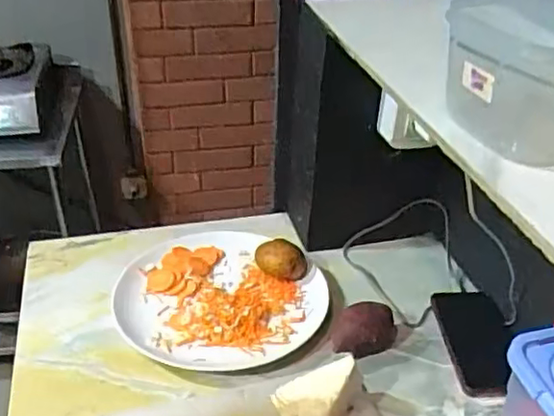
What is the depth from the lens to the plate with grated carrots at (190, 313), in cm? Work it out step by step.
Edge pixels: (110, 302), (330, 302)
Actual span across the view: about 28.3 cm
Span in pixels = 330 - 110 = 220 px
Focal length: about 630 px
Distance from the camera = focal length * actual span / span in pixels = 630 * 28.3 / 220 = 81.0 cm
